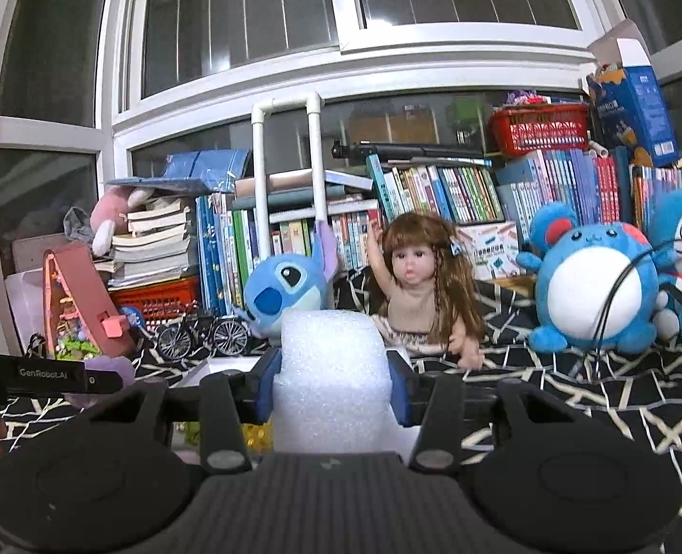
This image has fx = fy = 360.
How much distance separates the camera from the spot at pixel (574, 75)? 25.8 inches
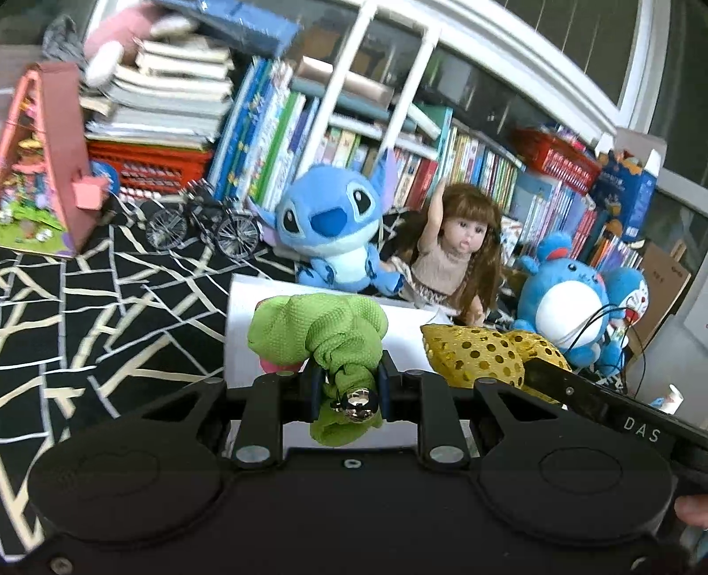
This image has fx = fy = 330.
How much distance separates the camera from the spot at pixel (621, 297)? 21.9 inches
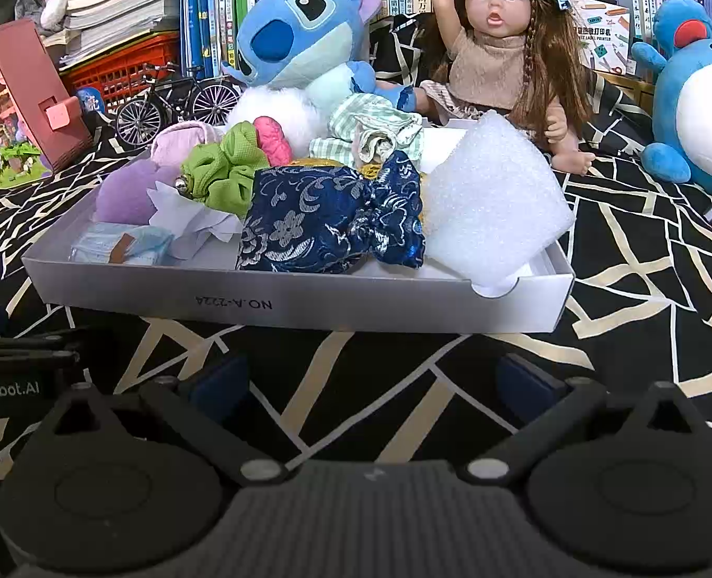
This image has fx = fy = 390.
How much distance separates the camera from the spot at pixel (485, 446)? 5.0 inches
